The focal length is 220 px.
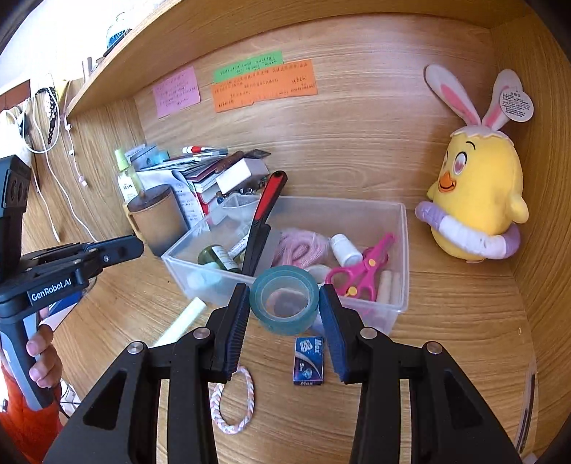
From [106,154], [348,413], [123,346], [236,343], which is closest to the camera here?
[236,343]

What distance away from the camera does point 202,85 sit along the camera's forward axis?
14.43 inches

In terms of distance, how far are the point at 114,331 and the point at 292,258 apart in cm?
29.1

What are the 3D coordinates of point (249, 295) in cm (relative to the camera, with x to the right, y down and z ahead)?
(-2.0, 3.5, 11.9)

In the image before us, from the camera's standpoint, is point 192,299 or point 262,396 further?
point 192,299

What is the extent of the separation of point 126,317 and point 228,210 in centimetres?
24.0

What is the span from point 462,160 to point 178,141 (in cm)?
55.8

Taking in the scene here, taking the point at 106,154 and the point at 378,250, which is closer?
the point at 378,250

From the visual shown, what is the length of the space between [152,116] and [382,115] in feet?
1.728

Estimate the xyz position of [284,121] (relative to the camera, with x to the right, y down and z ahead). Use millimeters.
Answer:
(-1, -197, 367)

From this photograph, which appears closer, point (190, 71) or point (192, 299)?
point (192, 299)

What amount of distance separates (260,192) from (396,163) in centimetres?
24.1

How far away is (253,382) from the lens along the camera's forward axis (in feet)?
0.582

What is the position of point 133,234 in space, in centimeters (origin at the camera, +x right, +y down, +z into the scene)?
(-37.7, 0.3, 46.8)

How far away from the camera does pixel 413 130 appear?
0.960 feet

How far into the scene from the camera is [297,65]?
29.6 centimetres

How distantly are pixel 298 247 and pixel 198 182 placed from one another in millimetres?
220

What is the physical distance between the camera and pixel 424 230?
31.7 cm

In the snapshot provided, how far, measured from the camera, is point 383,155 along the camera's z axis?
1.107ft

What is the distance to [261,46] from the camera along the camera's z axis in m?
0.287

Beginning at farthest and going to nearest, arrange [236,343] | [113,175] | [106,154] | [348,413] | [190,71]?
[113,175]
[106,154]
[190,71]
[348,413]
[236,343]

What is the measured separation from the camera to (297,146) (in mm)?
386

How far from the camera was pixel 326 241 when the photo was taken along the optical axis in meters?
0.293
